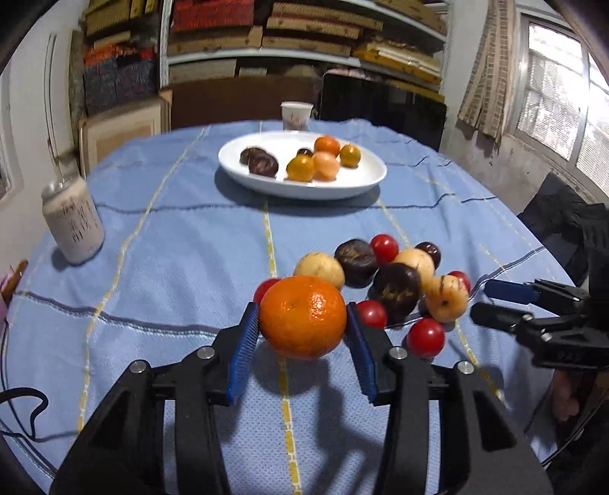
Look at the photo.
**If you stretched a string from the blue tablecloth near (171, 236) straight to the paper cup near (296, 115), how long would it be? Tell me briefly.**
Somewhere around 38.8 cm.

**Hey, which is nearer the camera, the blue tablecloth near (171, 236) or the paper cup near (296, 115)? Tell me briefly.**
The blue tablecloth sits closer.

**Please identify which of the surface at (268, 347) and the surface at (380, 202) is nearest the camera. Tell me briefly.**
The surface at (268, 347) sits closer.

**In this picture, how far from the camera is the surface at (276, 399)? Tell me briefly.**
Looks like 12.3 cm.

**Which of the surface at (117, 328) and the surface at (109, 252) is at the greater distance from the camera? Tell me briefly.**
The surface at (109, 252), I'd say.

